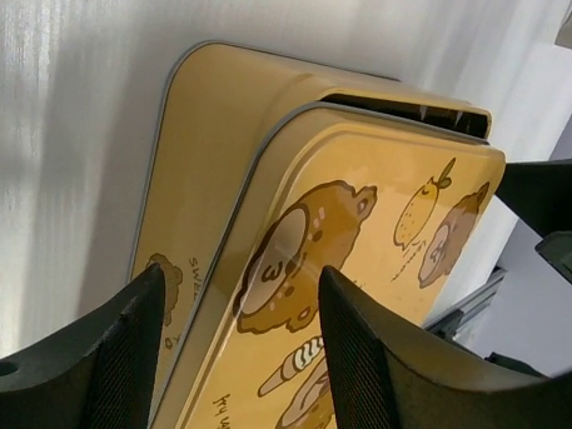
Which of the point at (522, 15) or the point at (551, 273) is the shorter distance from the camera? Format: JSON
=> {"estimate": "point at (522, 15)"}
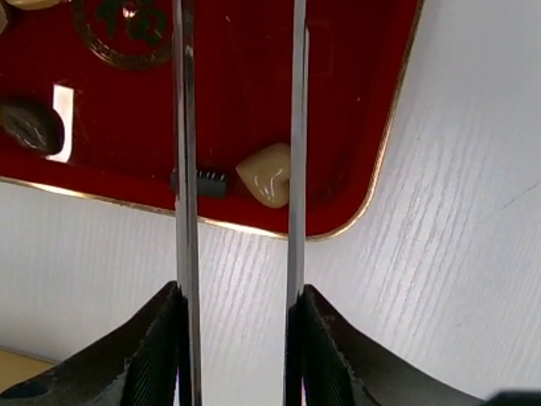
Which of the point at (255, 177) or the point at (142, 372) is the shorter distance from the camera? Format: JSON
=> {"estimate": "point at (142, 372)"}
